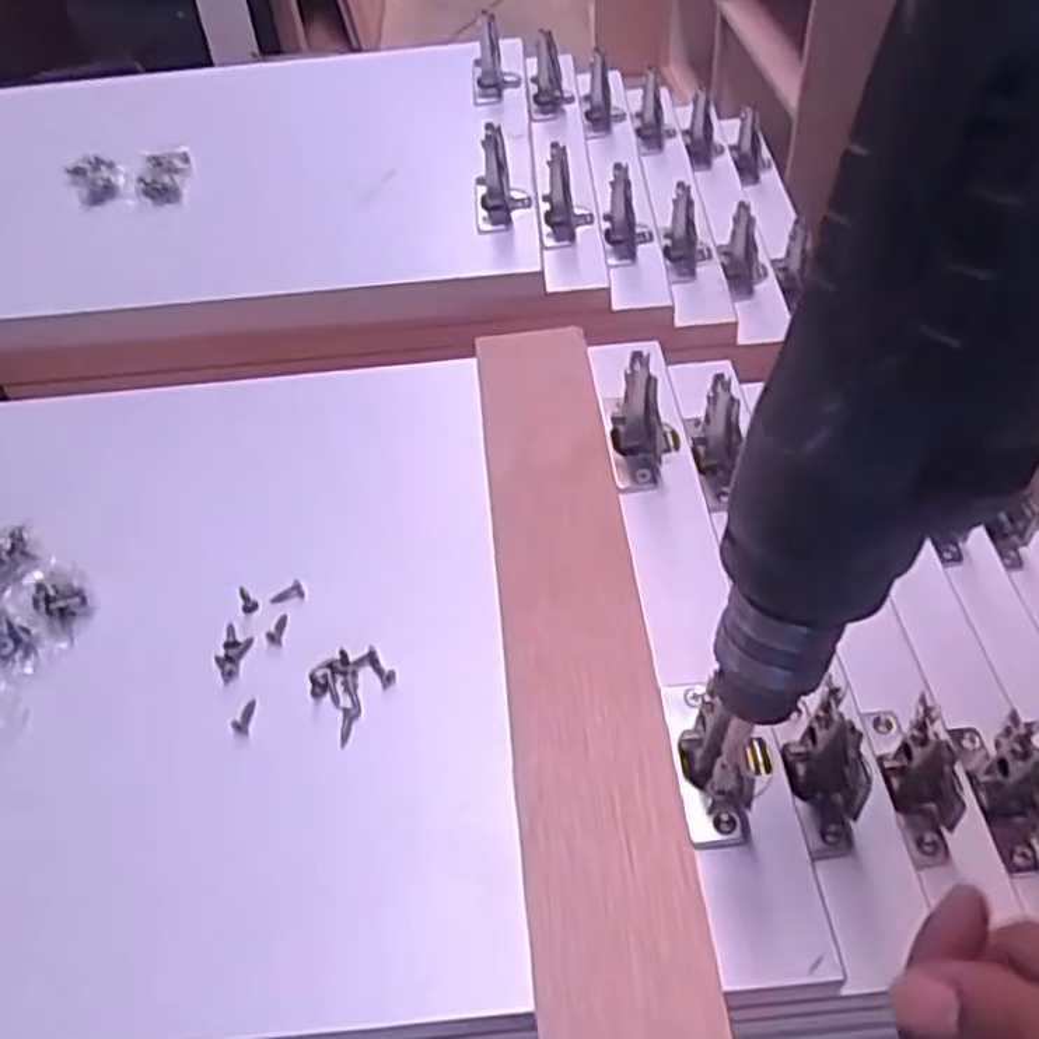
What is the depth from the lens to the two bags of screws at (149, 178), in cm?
66.6
